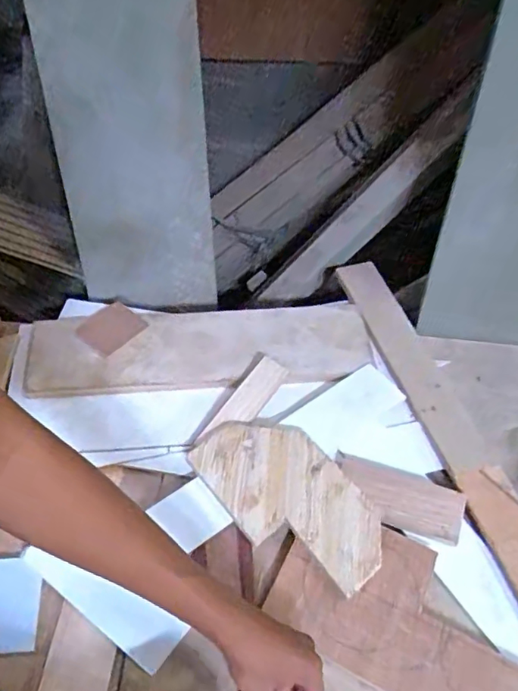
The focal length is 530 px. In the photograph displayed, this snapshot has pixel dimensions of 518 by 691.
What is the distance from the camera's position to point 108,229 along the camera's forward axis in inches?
37.43

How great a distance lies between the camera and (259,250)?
3.846ft

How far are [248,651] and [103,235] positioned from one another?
747 millimetres

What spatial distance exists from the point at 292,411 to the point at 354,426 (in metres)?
0.081

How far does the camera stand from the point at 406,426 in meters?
0.694

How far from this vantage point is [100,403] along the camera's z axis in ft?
2.309

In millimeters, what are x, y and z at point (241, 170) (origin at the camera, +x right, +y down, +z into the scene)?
(-43, -375, 1216)

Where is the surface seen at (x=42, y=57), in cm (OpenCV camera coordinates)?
(-31.7, -41.3, 80.8)

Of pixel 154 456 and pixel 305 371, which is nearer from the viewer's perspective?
pixel 154 456

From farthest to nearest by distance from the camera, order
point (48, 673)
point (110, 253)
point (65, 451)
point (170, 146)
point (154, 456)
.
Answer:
point (110, 253)
point (170, 146)
point (154, 456)
point (48, 673)
point (65, 451)

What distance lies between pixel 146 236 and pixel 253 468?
1.632ft

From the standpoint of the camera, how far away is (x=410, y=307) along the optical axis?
880 mm

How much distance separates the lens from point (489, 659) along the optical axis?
509mm

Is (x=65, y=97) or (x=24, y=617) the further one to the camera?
(x=65, y=97)

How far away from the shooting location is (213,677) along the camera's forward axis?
0.501 m

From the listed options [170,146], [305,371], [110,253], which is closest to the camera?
[305,371]

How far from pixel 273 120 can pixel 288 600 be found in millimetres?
892

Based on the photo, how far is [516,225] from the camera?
2.798 feet

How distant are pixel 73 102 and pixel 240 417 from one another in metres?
0.546

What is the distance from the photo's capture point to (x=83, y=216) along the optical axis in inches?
37.18

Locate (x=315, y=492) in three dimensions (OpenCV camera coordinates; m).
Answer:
(0.065, 0.171, 0.602)

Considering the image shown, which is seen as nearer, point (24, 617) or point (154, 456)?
point (24, 617)

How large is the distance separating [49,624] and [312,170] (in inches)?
36.40
